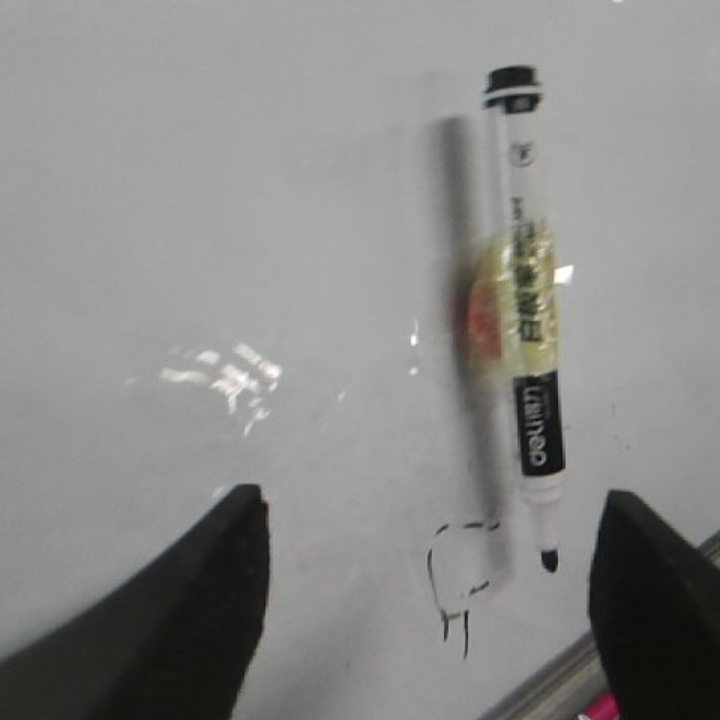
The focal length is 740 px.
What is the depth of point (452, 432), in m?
0.226
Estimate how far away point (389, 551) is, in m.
0.216
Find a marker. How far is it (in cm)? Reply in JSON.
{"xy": [512, 98], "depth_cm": 19.6}
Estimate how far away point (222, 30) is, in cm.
17.7
